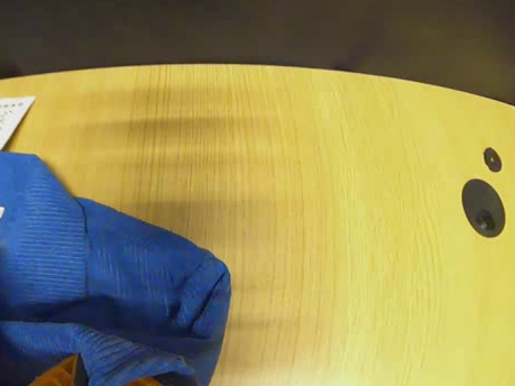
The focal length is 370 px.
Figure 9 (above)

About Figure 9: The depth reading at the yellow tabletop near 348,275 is 24.4 cm.
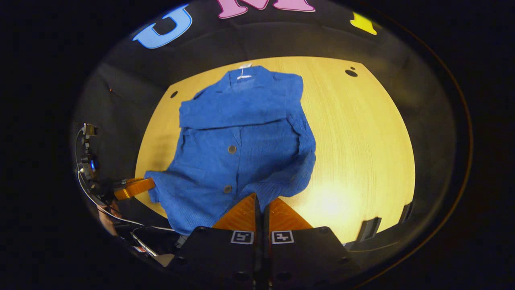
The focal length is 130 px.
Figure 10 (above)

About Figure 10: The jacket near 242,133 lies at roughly 30.8 cm from the camera.
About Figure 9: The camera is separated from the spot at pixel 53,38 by 26.5 cm.
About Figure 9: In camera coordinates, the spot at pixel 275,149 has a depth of 28.9 cm.
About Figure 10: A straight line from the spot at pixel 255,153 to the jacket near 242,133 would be 7.0 cm long.
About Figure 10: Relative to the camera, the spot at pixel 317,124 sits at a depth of 28.9 cm.
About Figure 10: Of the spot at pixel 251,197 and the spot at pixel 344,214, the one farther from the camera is the spot at pixel 344,214.
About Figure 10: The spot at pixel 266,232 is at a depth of 7.2 cm.
